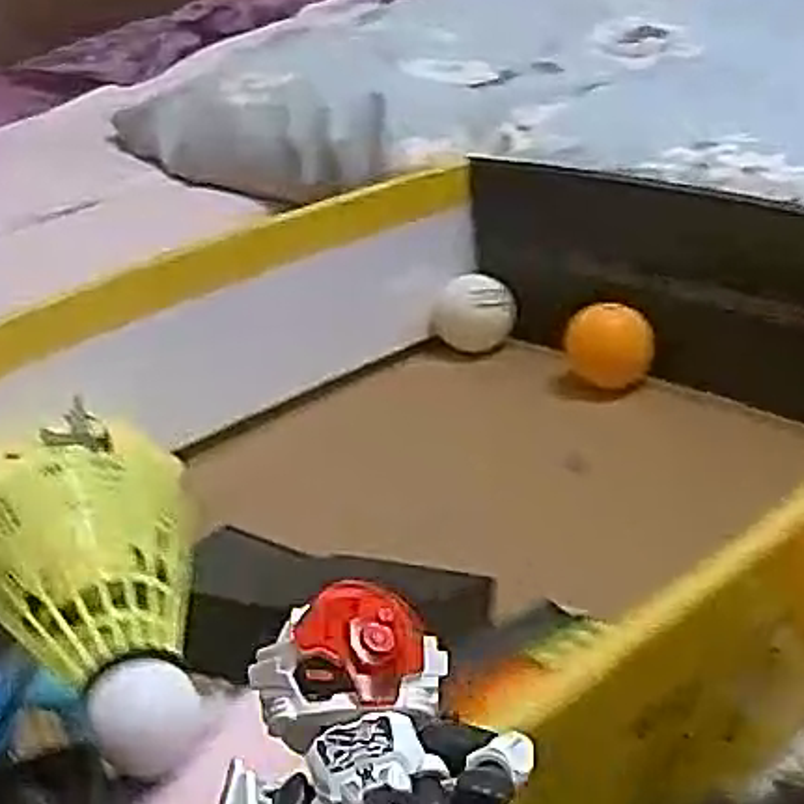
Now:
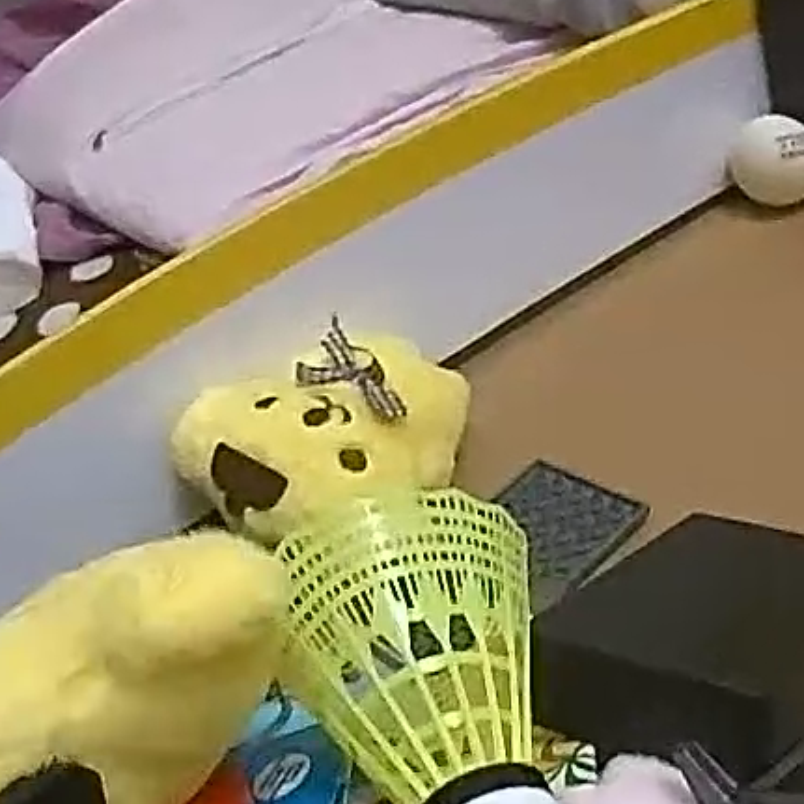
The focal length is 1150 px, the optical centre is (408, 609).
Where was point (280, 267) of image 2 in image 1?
[38, 356]
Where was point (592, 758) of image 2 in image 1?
[226, 688]
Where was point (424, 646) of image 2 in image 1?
[100, 567]
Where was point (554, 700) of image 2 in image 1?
[196, 633]
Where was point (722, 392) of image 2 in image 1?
[393, 483]
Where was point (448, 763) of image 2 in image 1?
[113, 644]
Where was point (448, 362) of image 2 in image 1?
[174, 452]
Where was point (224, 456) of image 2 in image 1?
out of view
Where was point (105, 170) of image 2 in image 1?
out of view
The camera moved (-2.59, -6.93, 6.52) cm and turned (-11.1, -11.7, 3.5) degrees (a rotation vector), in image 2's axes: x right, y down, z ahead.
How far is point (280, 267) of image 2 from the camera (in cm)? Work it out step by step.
In image 1: (38, 356)
Lens distortion: too large to triangulate
Estimated depth: about 37.8 cm
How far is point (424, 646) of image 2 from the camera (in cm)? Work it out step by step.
In image 1: (100, 567)
Lens distortion: too large to triangulate
Estimated depth: about 20.7 cm
